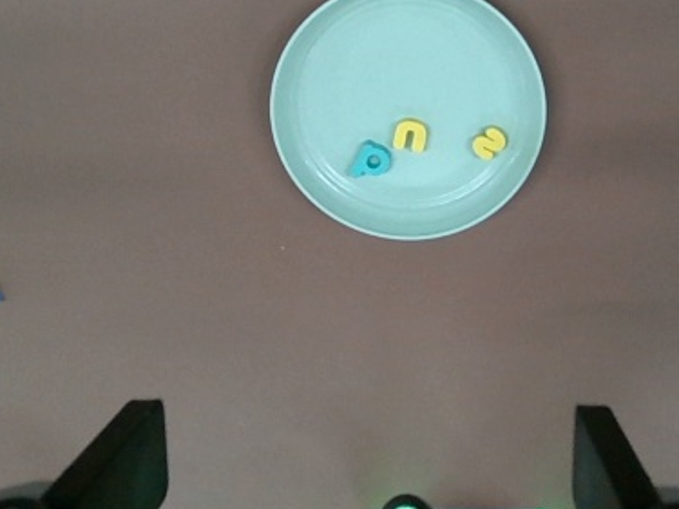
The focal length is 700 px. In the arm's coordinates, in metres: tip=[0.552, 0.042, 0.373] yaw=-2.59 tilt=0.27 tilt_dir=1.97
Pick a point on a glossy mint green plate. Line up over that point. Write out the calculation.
Glossy mint green plate: at (395, 49)
Spot straight below the gripper: (422, 57)
Offset right in the image ≈ -0.020 m
Offset up in the image ≈ 0.005 m
Image right, in the arm's axes = (cos(yaw), sin(yaw)) = (cos(-2.59), sin(-2.59)) = (-0.852, -0.524)
Image up, in the arm's axes = (-sin(yaw), cos(yaw)) = (0.524, -0.852)
Move = offset right · image right + offset up · image up = -0.020 · (-0.852, -0.524) + 0.005 · (0.524, -0.852) = (0.020, 0.006) m
New position = tip + move = (0.552, 0.042) + (0.020, 0.006) = (0.572, 0.048) m
Distance to move = √(0.020² + 0.006²) = 0.021 m
Lined up before moving (within 0.02 m)? 0.021 ≥ 0.02, so no
